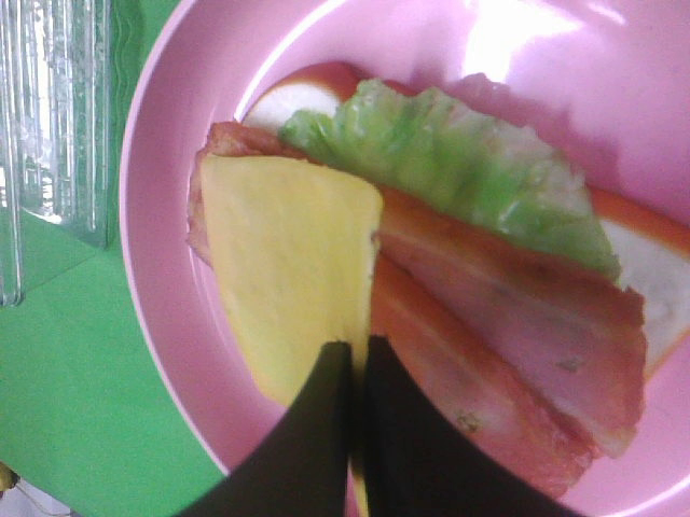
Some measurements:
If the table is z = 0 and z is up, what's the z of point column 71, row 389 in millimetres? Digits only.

0

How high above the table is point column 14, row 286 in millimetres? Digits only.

46

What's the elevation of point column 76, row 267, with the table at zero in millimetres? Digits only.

0

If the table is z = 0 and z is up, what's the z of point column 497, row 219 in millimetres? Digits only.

28

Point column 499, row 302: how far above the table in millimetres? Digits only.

31

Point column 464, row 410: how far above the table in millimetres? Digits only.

32

